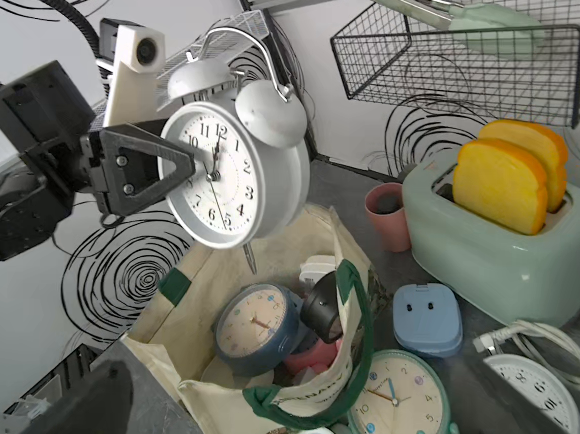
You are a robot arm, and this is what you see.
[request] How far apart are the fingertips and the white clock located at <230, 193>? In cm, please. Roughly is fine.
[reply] 17
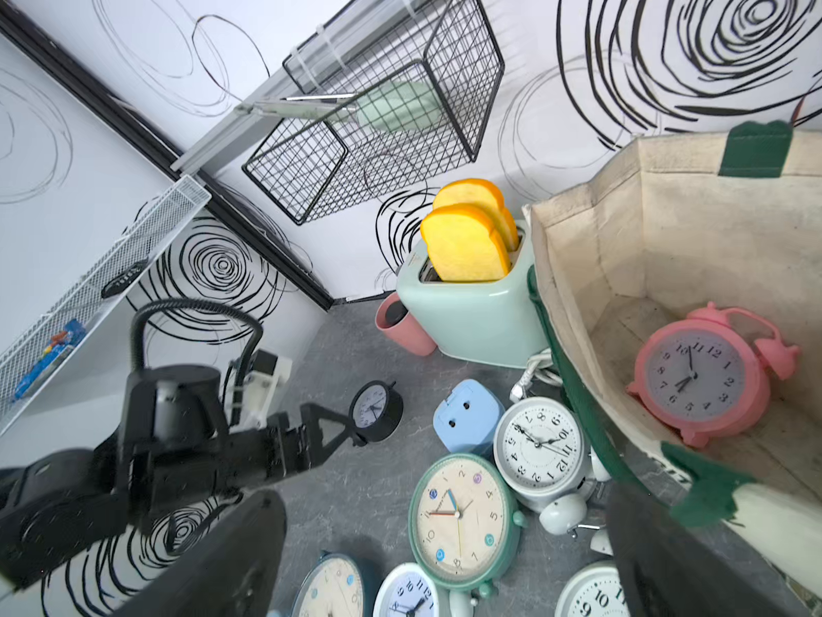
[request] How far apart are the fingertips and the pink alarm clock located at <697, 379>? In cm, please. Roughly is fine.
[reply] 36
